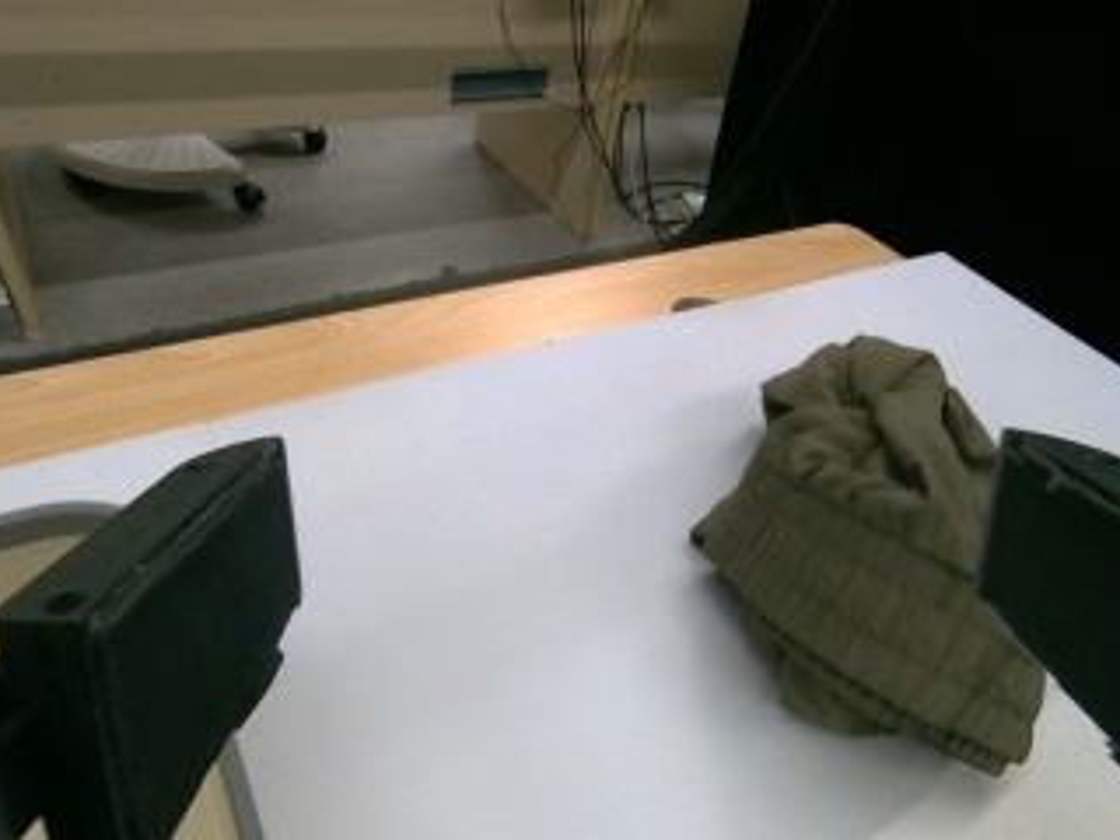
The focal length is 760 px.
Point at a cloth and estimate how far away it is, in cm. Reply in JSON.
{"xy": [841, 533], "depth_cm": 26.5}
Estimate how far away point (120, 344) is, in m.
1.345
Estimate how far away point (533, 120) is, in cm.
186.4
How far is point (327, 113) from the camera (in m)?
1.406
